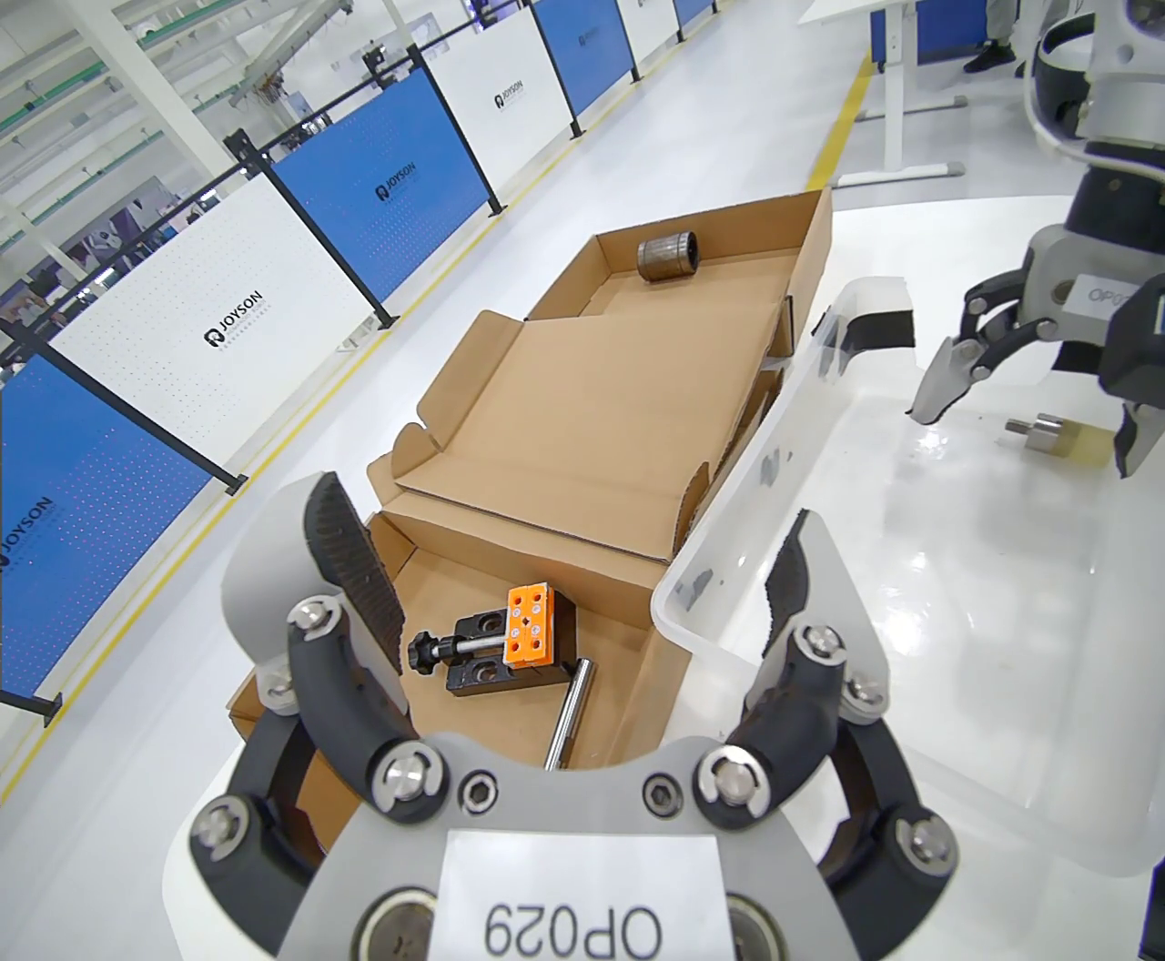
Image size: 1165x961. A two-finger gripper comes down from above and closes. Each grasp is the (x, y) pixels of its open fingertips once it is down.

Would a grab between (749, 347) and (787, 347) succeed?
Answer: Yes

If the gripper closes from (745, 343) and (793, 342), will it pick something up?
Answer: Yes

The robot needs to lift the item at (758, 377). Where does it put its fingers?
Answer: [[750, 343], [788, 343]]

